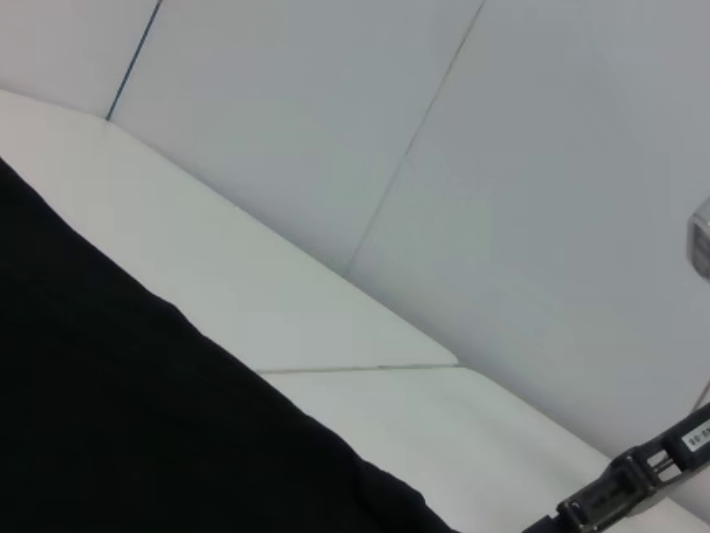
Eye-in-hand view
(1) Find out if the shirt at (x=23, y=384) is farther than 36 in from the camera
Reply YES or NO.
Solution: NO.
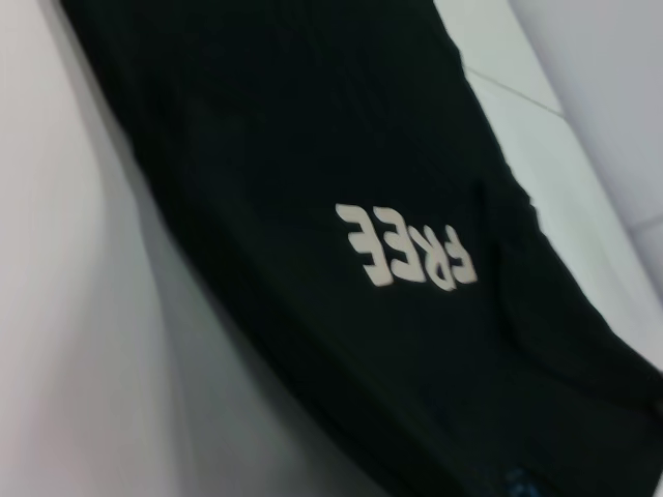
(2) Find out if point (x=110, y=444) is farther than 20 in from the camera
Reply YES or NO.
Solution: NO.
